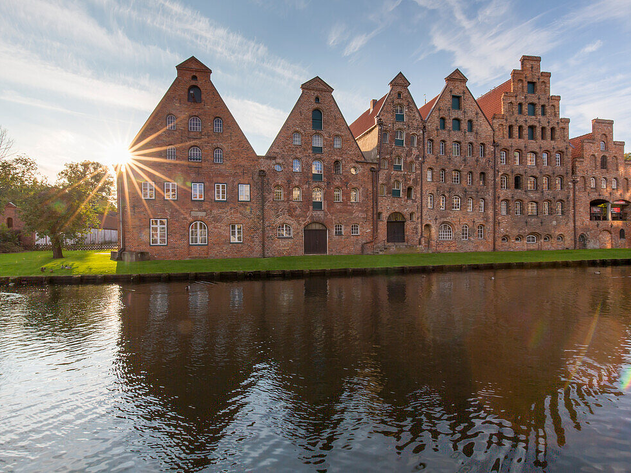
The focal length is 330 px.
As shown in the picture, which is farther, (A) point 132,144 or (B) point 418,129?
(B) point 418,129

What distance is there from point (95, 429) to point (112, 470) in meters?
1.10

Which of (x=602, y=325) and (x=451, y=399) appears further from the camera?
(x=602, y=325)

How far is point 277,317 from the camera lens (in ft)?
35.2

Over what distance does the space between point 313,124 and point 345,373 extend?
97.6ft

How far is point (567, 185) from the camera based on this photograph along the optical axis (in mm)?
41016

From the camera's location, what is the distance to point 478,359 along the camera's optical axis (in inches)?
283

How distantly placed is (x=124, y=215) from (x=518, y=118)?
143 feet

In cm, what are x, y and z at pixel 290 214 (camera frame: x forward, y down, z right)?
(3196, -213, -237)

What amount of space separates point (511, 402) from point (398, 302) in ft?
25.5

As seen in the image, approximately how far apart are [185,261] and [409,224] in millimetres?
23122

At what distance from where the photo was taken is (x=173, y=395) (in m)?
5.63

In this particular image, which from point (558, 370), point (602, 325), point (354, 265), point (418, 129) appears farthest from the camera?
point (418, 129)

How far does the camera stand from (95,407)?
5.30 m

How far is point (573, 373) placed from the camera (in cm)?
647

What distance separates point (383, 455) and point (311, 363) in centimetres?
300

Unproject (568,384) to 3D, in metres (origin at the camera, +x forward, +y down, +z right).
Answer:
(6.02, 2.67, 4.56)

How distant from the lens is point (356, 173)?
33973 mm

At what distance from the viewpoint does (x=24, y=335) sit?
29.2ft

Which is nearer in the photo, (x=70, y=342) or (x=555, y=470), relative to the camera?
(x=555, y=470)

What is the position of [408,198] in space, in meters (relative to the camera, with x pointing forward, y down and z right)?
(36.18, -4.17, 10.15)

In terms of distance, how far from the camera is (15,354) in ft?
24.6

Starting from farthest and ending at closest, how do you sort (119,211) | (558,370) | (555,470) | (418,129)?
(418,129) > (119,211) > (558,370) > (555,470)
